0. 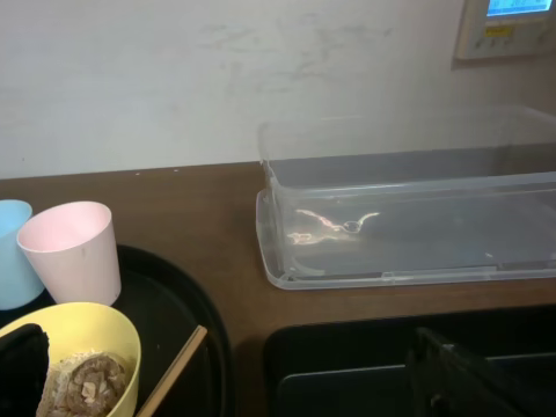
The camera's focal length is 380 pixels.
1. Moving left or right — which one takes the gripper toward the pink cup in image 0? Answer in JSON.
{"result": "left"}
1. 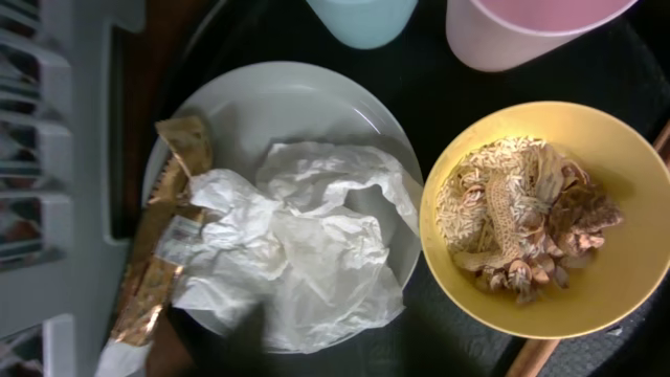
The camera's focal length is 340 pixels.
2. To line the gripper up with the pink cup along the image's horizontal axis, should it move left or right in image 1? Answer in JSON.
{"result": "right"}
